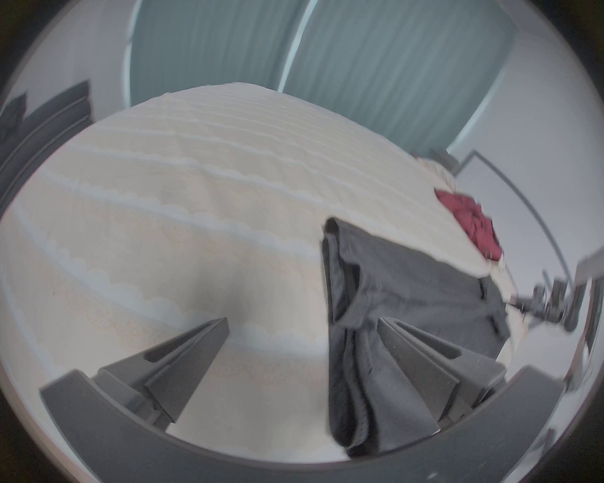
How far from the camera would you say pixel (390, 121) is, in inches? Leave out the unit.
44.8

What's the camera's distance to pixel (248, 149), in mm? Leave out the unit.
217

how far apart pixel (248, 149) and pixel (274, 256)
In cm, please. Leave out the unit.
18.2

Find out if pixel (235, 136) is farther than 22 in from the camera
No

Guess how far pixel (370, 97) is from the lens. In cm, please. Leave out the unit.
100.9

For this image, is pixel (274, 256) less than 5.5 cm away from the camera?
No

